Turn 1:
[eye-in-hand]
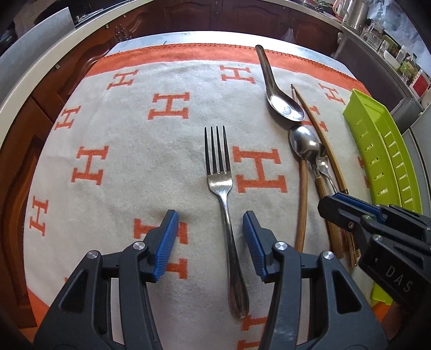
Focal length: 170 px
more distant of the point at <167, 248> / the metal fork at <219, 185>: the metal fork at <219, 185>
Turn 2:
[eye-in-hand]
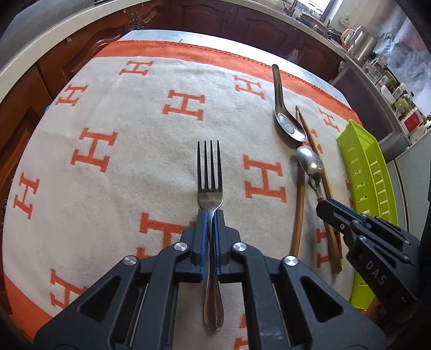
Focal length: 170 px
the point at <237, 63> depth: 254mm
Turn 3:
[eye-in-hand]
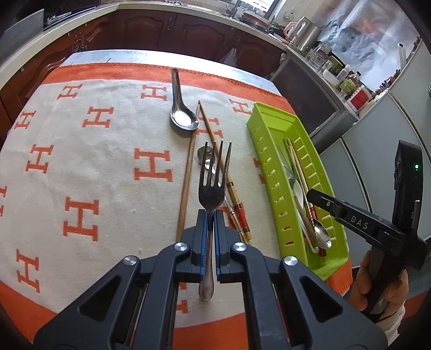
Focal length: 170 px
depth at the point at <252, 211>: 210mm
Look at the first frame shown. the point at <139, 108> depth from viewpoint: 175mm
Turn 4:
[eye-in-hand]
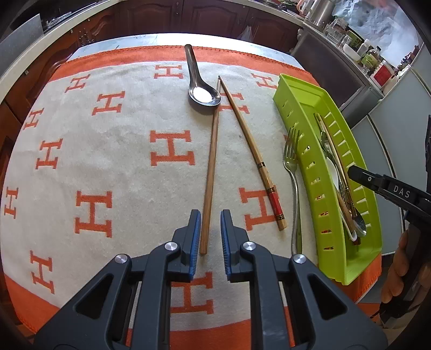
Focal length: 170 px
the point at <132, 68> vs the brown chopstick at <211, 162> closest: the brown chopstick at <211, 162>
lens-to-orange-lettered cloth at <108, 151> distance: 158mm
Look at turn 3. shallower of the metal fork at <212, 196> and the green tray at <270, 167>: the metal fork
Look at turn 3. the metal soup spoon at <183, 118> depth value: 250mm
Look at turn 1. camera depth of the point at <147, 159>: 147mm
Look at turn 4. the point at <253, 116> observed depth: 219mm
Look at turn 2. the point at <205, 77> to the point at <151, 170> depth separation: 74mm
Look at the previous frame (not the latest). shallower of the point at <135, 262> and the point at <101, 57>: the point at <135, 262>
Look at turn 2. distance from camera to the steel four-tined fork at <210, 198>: 137mm
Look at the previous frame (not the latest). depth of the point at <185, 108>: 255mm
